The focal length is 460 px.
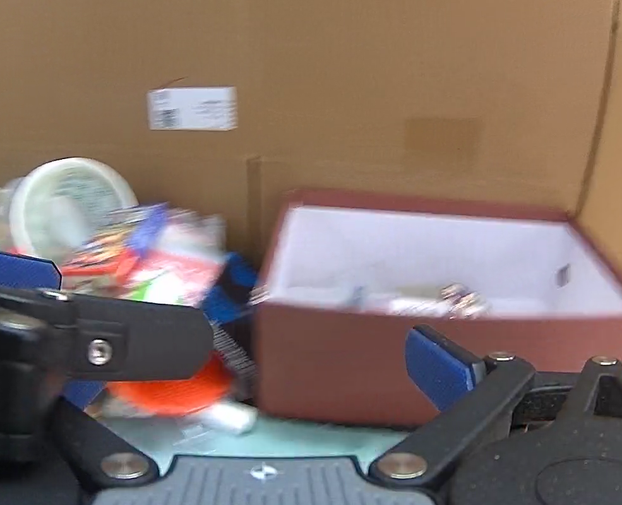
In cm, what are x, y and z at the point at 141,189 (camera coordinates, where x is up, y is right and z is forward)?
(6.7, -18.2, 48.5)

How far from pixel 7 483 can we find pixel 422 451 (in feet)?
0.19

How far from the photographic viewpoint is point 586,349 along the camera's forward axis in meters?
0.31

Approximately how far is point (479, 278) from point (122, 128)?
413 mm

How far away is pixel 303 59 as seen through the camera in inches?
15.94

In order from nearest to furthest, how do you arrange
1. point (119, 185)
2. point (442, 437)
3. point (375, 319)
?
point (442, 437) → point (375, 319) → point (119, 185)

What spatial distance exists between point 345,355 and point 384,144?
0.22m

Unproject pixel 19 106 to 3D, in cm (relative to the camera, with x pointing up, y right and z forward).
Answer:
(16.5, -33.2, 45.1)

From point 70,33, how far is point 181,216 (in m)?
0.23

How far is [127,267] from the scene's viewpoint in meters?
0.34

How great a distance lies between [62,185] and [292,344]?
0.25 meters

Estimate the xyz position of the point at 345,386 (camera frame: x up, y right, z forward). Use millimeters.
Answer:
(-97, 26, 334)

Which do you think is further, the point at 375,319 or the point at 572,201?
the point at 572,201

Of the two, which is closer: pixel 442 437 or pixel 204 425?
pixel 442 437

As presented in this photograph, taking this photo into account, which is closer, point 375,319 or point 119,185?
point 375,319

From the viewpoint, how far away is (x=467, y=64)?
0.39m

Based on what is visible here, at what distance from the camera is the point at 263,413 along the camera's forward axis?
0.35 metres

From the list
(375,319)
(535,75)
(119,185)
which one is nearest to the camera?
(375,319)

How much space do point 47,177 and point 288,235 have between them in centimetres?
22.8

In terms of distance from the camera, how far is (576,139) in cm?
41.7

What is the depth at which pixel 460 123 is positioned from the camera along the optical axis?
0.42 meters

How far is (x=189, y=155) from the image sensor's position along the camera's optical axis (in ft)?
1.51

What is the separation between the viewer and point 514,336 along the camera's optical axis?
30.1cm
